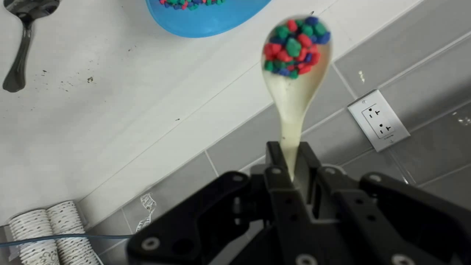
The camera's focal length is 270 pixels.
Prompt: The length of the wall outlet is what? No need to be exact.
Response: 11 centimeters

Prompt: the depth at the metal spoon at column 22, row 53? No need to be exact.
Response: 30 centimeters

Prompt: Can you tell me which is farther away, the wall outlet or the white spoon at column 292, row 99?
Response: The wall outlet

